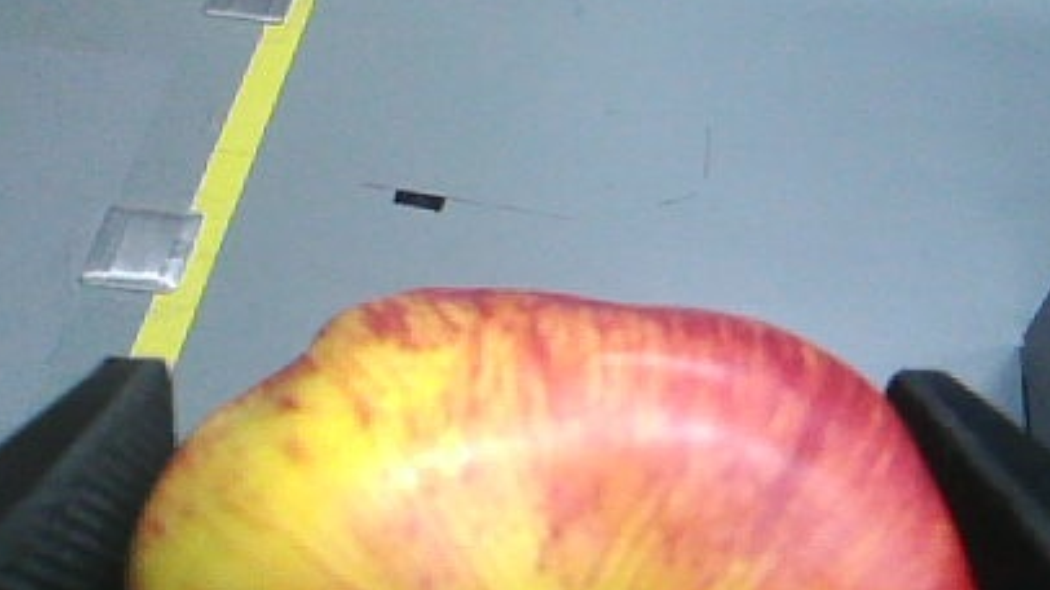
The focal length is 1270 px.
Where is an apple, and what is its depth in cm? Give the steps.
Position in the image: (523, 547)
Endpoints: (135, 546), (960, 546)
Apparent span = 960 − 135 = 825 px
Physical span ≈ 6.4 cm
Distance = focal length × physical span / apparent span = 1270 × 6.4 / 825 = 9.9 cm
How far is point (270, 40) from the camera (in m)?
1.76
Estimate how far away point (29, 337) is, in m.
1.48
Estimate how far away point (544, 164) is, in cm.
161.9
